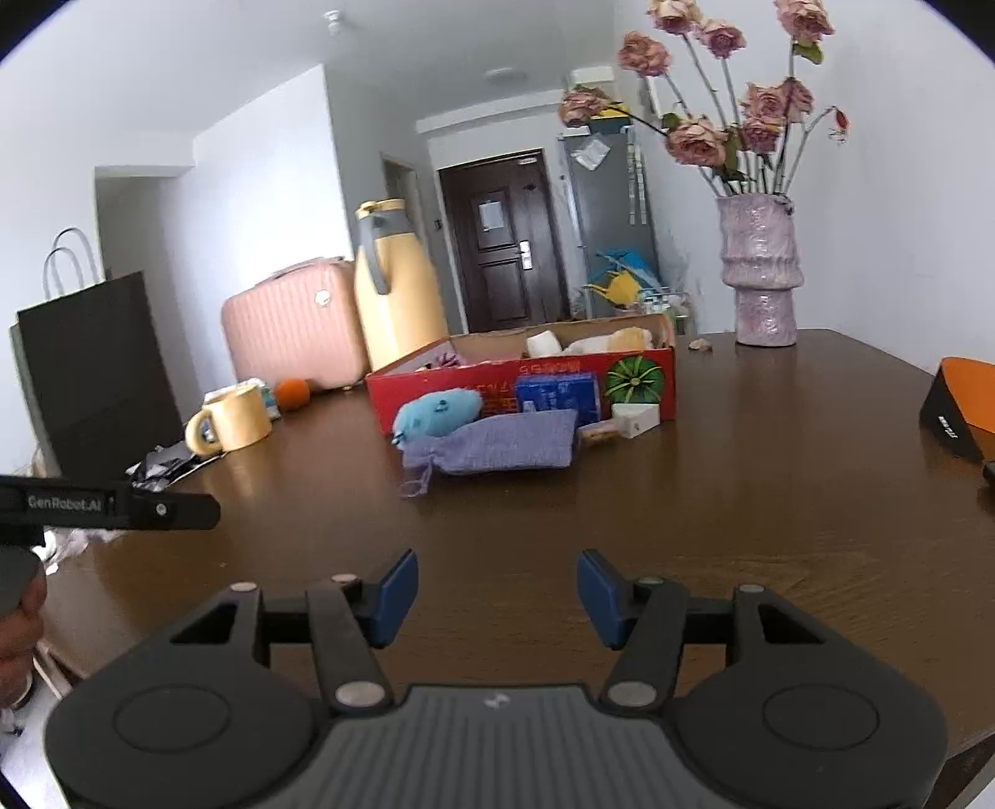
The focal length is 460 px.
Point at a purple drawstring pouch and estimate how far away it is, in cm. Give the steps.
Pixel: (498, 444)
Edges: (402, 465), (576, 433)
Size in the image = √((576 - 402)² + (465 - 433)²) = 177 px
Real size ≈ 14.1 cm
Distance from the camera = focal length · real size / size in the image = 460 · 14.1 / 177 = 36.6 cm
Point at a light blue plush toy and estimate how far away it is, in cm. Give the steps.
Pixel: (439, 412)
Edges: (392, 427), (482, 401)
Size in the image = √((482 - 392)² + (427 - 401)²) = 94 px
Real size ≈ 8.6 cm
Distance from the camera = focal length · real size / size in the image = 460 · 8.6 / 94 = 42.1 cm
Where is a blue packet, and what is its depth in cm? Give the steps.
Pixel: (557, 391)
Edges: (517, 402), (599, 398)
Size in the image = √((599 - 517)² + (402 - 398)²) = 82 px
Real size ≈ 7.4 cm
Distance from the camera = focal length · real size / size in the image = 460 · 7.4 / 82 = 41.5 cm
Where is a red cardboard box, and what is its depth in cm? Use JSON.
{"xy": [641, 377], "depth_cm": 40.3}
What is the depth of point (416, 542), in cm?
29.9
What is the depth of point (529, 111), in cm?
378.3
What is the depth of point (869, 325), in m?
0.568
